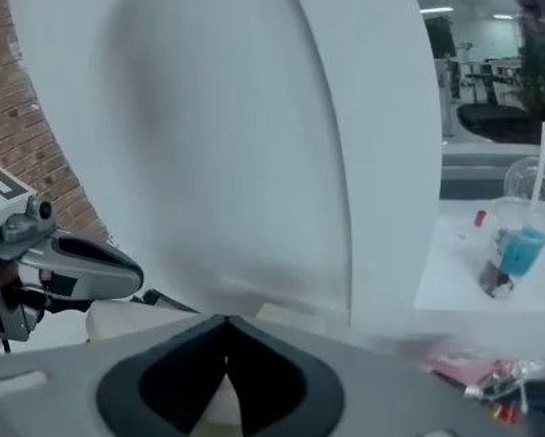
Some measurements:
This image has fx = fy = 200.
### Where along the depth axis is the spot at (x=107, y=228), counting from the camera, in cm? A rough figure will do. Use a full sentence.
Along the camera's viewing axis, the spot at (x=107, y=228) is 78 cm out.

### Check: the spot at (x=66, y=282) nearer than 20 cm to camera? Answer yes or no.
yes

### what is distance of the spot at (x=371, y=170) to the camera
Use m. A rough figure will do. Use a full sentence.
The spot at (x=371, y=170) appears at a camera distance of 0.19 m.

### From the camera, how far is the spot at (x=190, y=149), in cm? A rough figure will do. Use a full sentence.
The depth of the spot at (x=190, y=149) is 29 cm.

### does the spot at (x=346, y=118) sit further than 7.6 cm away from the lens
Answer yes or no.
yes

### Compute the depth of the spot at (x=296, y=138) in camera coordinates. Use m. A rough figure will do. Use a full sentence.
The distance between the lens and the spot at (x=296, y=138) is 0.23 m.

